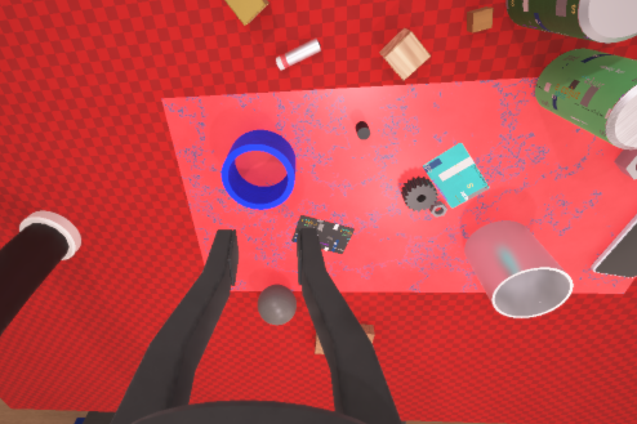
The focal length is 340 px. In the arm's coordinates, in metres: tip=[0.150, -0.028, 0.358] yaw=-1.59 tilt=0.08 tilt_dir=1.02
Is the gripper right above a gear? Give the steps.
Gear: at (419, 193)
Going straight down, the gripper lands at: (292, 92)
Offset right in the image: about 0.168 m
Offset up in the image: about -0.124 m
Image right, in the arm's axes = (cos(yaw), sin(yaw)) = (cos(-1.59), sin(-1.59)) = (-0.019, -1.000)
Image up, in the arm's axes = (-sin(yaw), cos(yaw)) = (1.000, -0.019)
Move = offset right * image right + offset up * image up = 0.168 * (-0.019, -1.000) + (-0.124) * (1.000, -0.019) = (-0.127, -0.166) m
Goal = tip + move = (0.150, -0.028) + (-0.127, -0.166) = (0.023, -0.194) m
Length of the move = sqrt((-0.127)^2 + (-0.166)^2) = 0.209 m
Lined up (within 0.02 m)? 0.209 >= 0.02, so no
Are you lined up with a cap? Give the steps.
Cap: at (362, 130)
Going straight down, the gripper lands at: (292, 92)
Offset right in the image: about 0.085 m
Offset up in the image: about -0.038 m
Image right, in the arm's axes = (cos(yaw), sin(yaw)) = (cos(-1.59), sin(-1.59)) = (-0.019, -1.000)
Image up, in the arm's axes = (-sin(yaw), cos(yaw)) = (1.000, -0.019)
Move = offset right * image right + offset up * image up = 0.085 * (-0.019, -1.000) + (-0.038) * (1.000, -0.019) = (-0.040, -0.084) m
Goal = tip + move = (0.150, -0.028) + (-0.040, -0.084) = (0.110, -0.112) m
Length of the move = sqrt((-0.040)^2 + (-0.084)^2) = 0.093 m
Lined up (within 0.02 m)? 0.093 >= 0.02, so no
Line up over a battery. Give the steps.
Battery: at (298, 54)
Going straight down, the gripper lands at: (292, 92)
Offset right in the image: about 0.007 m
Offset up in the image: about 0.045 m
Image right, in the arm's axes = (cos(yaw), sin(yaw)) = (cos(-1.59), sin(-1.59)) = (-0.019, -1.000)
Image up, in the arm's axes = (-sin(yaw), cos(yaw)) = (1.000, -0.019)
Move = offset right * image right + offset up * image up = 0.007 * (-0.019, -1.000) + 0.045 * (1.000, -0.019) = (0.045, -0.008) m
Goal = tip + move = (0.150, -0.028) + (0.045, -0.008) = (0.195, -0.036) m
Length of the move = sqrt(0.045^2 + (-0.008)^2) = 0.046 m
Lined up before the move (within 0.02 m)? 0.046 >= 0.02, so no
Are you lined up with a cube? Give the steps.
Cube: at (405, 53)
Going straight down, the gripper lands at: (292, 92)
Offset right in the image: about 0.117 m
Offset up in the image: about 0.048 m
Image right, in the arm's axes = (cos(yaw), sin(yaw)) = (cos(-1.59), sin(-1.59)) = (-0.019, -1.000)
Image up, in the arm's axes = (-sin(yaw), cos(yaw)) = (1.000, -0.019)
Move = offset right * image right + offset up * image up = 0.117 * (-0.019, -1.000) + 0.048 * (1.000, -0.019) = (0.046, -0.118) m
Goal = tip + move = (0.150, -0.028) + (0.046, -0.118) = (0.196, -0.146) m
Length of the move = sqrt(0.046^2 + (-0.118)^2) = 0.127 m
Lined up (within 0.02 m)? 0.127 >= 0.02, so no
